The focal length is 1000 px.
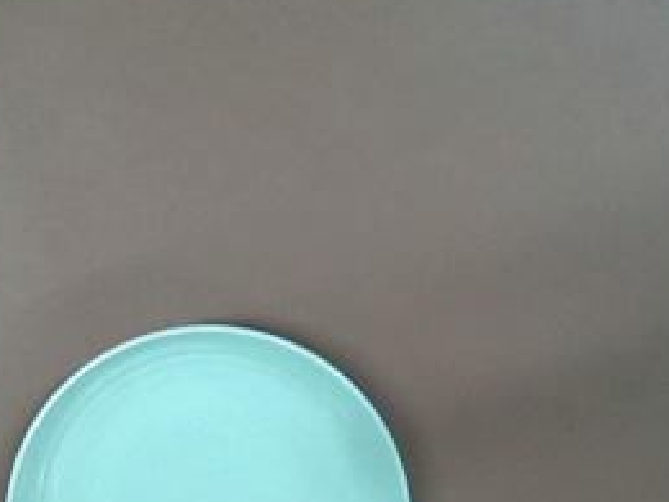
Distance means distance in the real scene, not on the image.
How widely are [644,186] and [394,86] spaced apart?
0.437 ft

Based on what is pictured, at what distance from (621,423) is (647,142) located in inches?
5.52

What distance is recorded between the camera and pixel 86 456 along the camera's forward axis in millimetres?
483

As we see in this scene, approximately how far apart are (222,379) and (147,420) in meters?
0.043

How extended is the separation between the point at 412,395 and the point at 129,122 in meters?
0.196

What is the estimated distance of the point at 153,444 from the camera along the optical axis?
48.9 centimetres

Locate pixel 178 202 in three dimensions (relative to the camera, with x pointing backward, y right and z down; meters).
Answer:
(-0.491, -0.077, -0.024)

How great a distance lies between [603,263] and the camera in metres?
0.515

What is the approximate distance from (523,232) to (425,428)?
0.357 feet

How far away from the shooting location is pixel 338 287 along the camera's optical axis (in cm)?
50.1

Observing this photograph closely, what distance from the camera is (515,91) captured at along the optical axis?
1.665ft

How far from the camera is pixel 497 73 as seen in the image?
506 millimetres

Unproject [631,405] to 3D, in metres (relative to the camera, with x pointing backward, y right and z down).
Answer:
(-0.519, 0.149, 0.079)

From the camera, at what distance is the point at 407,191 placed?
1.651 feet

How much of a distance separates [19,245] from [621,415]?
0.315 meters

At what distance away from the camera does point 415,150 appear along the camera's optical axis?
503 millimetres

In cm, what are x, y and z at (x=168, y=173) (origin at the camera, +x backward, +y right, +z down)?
(-49.0, -8.2, -3.8)

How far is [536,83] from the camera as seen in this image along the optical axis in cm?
50.9
